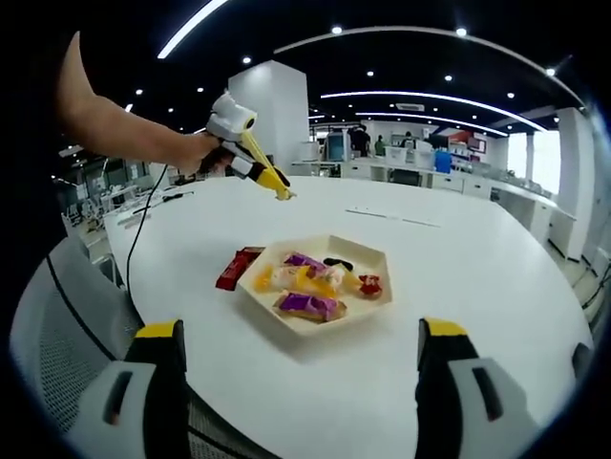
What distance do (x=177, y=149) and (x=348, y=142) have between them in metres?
2.515

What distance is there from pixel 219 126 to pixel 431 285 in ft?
1.408

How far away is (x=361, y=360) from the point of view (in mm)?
171

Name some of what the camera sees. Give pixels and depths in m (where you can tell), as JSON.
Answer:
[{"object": "tray", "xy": [317, 331]}, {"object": "black cable", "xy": [140, 228]}, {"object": "red wrapped snack", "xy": [237, 267], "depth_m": 0.325}, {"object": "white table", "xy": [476, 277]}]

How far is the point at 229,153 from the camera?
0.975ft

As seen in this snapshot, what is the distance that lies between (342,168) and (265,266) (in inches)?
94.11

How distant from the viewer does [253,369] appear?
0.166 m

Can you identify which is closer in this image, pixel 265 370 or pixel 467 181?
pixel 265 370

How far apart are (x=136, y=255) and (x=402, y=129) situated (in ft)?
23.205

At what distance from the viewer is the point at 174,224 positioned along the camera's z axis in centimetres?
60.1

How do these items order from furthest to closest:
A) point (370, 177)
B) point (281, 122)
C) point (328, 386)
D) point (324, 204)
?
point (281, 122) > point (370, 177) > point (324, 204) > point (328, 386)

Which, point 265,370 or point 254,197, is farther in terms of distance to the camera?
point 254,197

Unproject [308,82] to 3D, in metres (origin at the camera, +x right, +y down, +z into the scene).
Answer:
(0.154, -3.583, 3.768)

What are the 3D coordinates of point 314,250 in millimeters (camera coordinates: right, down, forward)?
(22, 29, 364)

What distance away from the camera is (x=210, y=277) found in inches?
12.49

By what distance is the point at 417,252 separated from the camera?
353 mm

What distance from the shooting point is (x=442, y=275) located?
0.909 ft

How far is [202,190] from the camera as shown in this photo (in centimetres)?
118.8
